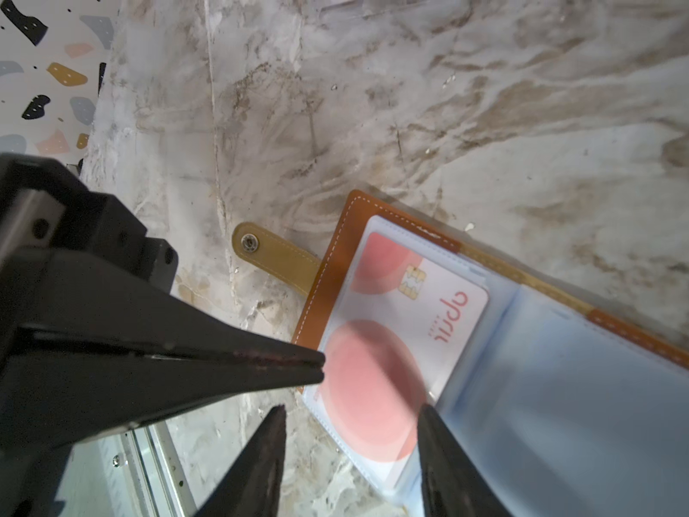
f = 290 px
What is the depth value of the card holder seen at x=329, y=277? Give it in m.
roughly 0.145 metres
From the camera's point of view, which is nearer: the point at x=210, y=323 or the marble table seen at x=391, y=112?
the point at x=210, y=323
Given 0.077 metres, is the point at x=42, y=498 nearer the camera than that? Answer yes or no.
no
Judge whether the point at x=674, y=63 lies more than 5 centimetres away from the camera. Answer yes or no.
yes
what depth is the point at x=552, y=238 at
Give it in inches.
roughly 3.8 inches
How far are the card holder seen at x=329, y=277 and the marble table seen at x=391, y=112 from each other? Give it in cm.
roughly 7.9 centimetres
